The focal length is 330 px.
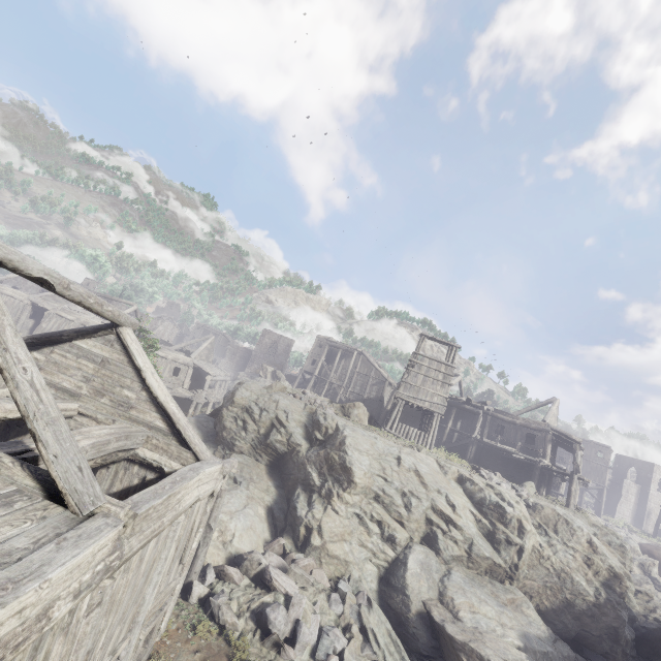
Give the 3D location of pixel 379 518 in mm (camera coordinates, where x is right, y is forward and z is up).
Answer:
(2251, 15164, -8648)

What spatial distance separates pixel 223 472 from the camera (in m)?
9.44

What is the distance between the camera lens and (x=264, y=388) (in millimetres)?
21375

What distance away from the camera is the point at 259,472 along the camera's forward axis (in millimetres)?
17938

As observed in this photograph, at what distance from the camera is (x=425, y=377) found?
25.5m

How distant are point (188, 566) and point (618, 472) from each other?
265ft

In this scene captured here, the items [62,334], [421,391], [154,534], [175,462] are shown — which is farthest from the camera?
[421,391]

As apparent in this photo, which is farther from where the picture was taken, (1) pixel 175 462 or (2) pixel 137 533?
(1) pixel 175 462

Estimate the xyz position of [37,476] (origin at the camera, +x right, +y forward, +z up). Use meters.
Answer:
(-4.54, 5.12, -2.27)

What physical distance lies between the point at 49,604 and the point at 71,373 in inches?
308

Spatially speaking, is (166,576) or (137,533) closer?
(137,533)

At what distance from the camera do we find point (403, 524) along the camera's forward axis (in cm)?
1538

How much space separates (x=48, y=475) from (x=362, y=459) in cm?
1334

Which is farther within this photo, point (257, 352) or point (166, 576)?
point (257, 352)

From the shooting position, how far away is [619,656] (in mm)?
15875

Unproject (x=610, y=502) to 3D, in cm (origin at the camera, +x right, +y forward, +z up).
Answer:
(5101, 6012, -3128)

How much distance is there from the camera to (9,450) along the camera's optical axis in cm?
557

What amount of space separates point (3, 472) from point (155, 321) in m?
58.2

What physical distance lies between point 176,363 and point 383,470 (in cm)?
2455

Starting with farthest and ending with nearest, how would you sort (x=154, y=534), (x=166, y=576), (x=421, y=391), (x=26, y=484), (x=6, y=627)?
1. (x=421, y=391)
2. (x=166, y=576)
3. (x=154, y=534)
4. (x=26, y=484)
5. (x=6, y=627)

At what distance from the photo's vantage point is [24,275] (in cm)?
693

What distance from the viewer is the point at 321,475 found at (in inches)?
638

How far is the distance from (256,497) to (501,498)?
41.8ft
